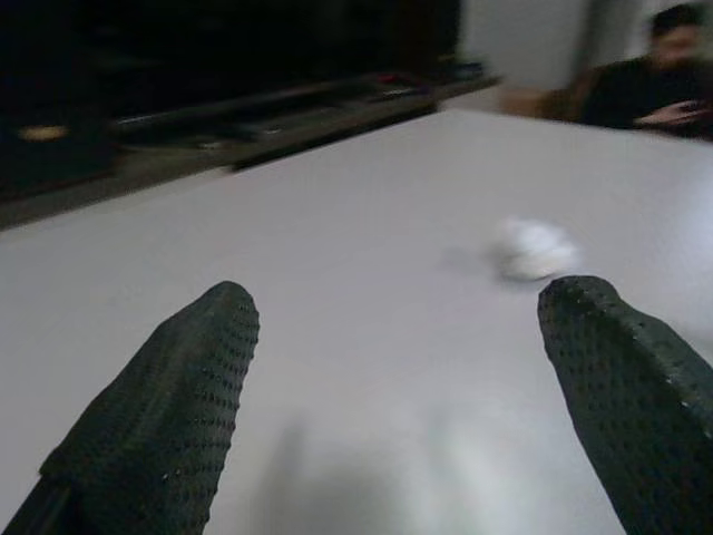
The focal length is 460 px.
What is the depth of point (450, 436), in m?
0.247
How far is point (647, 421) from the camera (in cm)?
6.5
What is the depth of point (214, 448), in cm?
7.3
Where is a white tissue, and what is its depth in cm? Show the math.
Pixel: (536, 250)
Opposite edges: (538, 221), (538, 278)
Span in pixels = 278 - 221 = 57 px
Real span ~ 4.7 cm
Distance from the camera = focal length * real span / span in pixels = 460 * 4.7 / 57 = 37.9 cm
